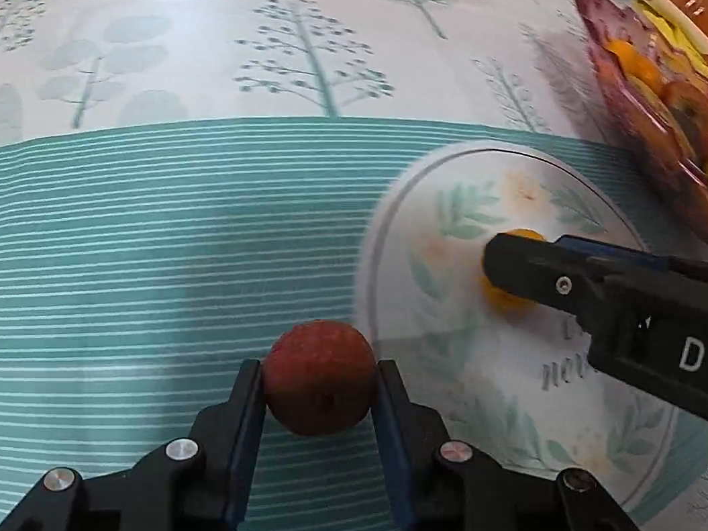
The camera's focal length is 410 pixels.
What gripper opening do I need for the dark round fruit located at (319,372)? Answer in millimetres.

Probably around 31 millimetres.

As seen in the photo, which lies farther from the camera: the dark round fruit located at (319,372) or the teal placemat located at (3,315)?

The farther one is the teal placemat.

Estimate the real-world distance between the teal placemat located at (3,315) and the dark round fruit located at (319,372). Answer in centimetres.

Around 12.7 centimetres, point to point.

